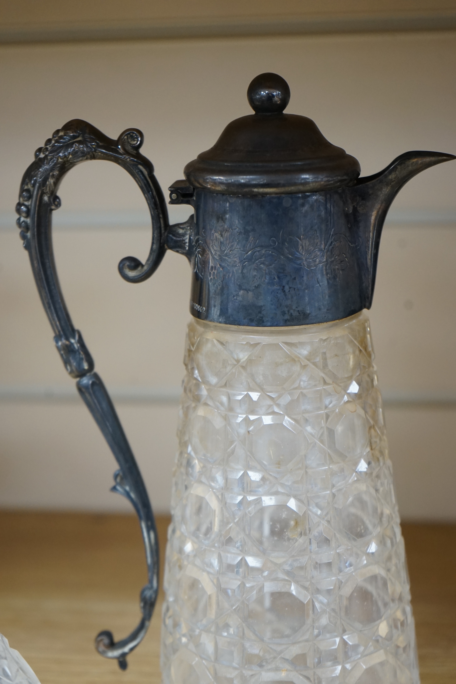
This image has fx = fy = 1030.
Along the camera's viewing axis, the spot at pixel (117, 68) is 23.8 inches out.
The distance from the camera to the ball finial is 16.4 inches.
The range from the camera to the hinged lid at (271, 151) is 15.8 inches.
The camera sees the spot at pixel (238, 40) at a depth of 23.2 inches.
